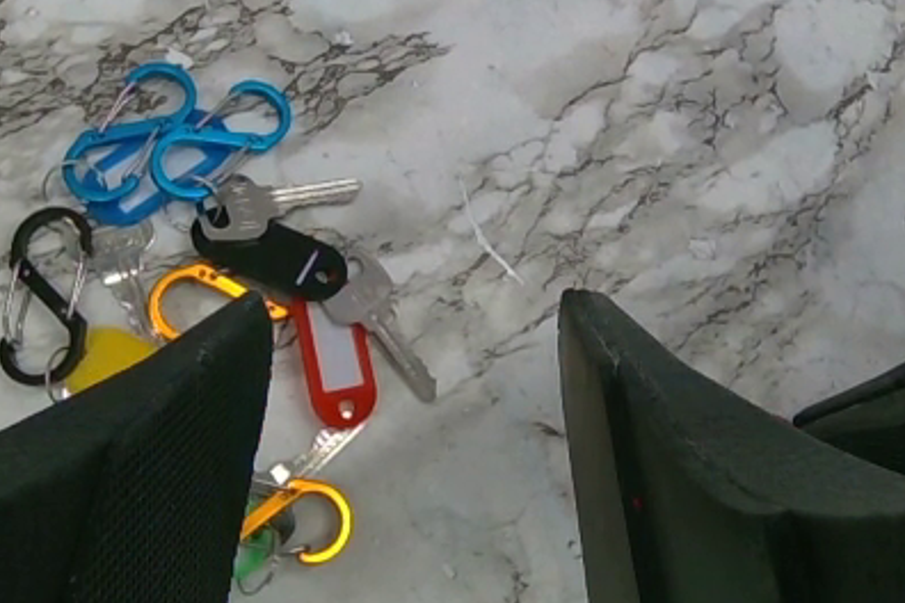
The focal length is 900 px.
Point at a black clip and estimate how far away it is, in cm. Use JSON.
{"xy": [62, 307], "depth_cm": 25.0}
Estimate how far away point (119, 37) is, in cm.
28.5
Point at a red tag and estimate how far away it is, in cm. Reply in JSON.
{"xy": [337, 348], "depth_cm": 27.0}
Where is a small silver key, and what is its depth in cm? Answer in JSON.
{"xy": [245, 211], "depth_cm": 27.3}
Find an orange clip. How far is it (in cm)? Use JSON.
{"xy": [193, 272], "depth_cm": 26.1}
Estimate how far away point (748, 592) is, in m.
0.06
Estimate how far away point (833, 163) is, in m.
0.35
